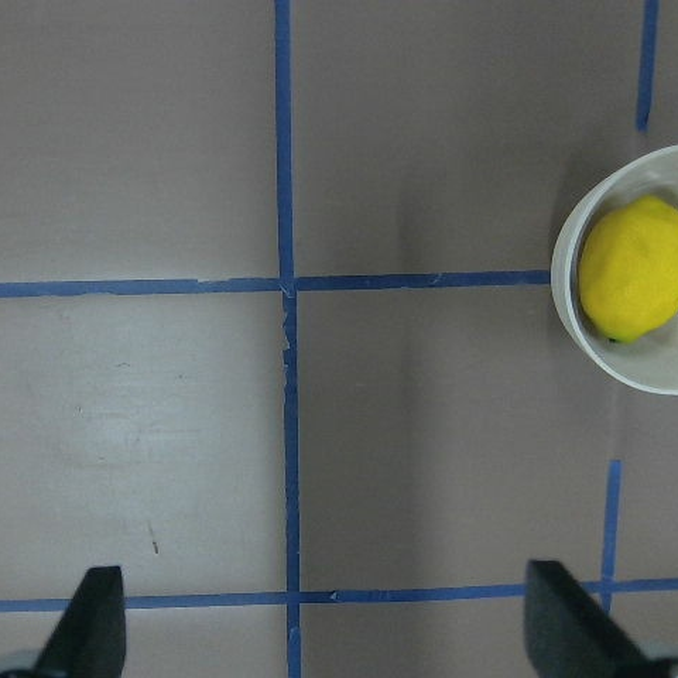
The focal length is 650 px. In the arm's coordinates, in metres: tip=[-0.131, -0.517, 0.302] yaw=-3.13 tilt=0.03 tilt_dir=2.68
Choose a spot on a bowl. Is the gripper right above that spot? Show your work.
Bowl: pixel (661, 375)
Where the gripper would land: (278, 367)
Gap right in the image ≈ 0.246 m
Gap up in the image ≈ -0.003 m
Image right, in the arm's axes = (cos(yaw), sin(yaw)) = (cos(-3.13), sin(-3.13)) = (-1.000, -0.012)
Image up, in the arm's axes = (-sin(yaw), cos(yaw)) = (0.012, -1.000)
Move = gap right × image right + gap up × image up = 0.246 × (-1.000, -0.012) + (-0.003) × (0.012, -1.000) = (-0.246, 0.000) m
Goal = tip + move = (-0.131, -0.517) + (-0.246, 0.000) = (-0.377, -0.517) m
Length of the move = √((-0.246)² + 0.000²) = 0.246 m
Lined up (within 0.02 m)? 0.246 ≥ 0.02, so no
